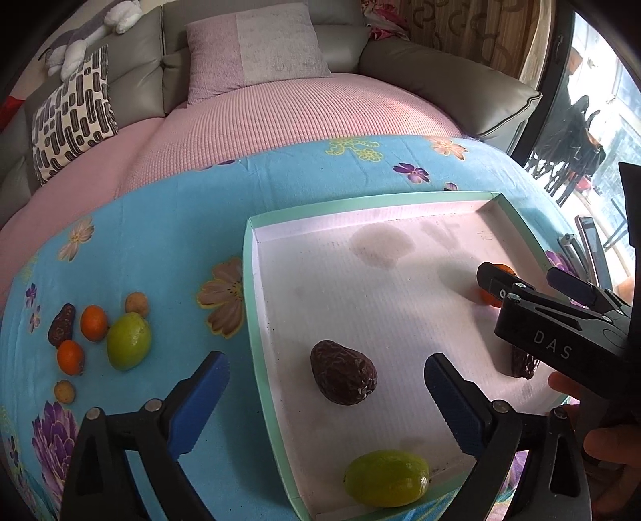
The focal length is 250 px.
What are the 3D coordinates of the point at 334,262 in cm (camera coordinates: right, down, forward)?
(0.8, -1.7, 20.6)

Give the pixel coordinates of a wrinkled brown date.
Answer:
(344,378)

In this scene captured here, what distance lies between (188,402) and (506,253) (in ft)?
0.994

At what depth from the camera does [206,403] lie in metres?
0.083

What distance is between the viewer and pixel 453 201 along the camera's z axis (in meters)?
0.231

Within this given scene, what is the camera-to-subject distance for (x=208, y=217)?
0.774 ft

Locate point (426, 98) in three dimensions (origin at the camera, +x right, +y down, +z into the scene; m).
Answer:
(0.268, -0.485, 0.472)

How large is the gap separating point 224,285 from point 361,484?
0.593 ft

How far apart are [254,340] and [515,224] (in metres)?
0.301

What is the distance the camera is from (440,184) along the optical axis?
27.6 centimetres

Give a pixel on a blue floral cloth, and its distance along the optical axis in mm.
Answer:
[180,224], 232 mm

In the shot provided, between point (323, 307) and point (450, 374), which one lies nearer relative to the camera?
point (450, 374)

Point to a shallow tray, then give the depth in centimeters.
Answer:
(256,320), 15.4 centimeters

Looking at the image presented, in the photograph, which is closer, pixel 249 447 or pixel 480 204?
pixel 249 447

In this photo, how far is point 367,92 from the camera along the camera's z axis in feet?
1.411

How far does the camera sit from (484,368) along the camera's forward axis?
0.161 m

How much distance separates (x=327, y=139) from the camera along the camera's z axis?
1.050 feet

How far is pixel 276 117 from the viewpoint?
1.193 feet

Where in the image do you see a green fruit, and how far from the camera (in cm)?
[386,478], 9.7 cm

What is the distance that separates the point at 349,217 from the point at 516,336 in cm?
17.0

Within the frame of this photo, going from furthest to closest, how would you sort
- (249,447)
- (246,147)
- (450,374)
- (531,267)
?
(246,147) > (531,267) > (249,447) > (450,374)

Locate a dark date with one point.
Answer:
[62, 325]
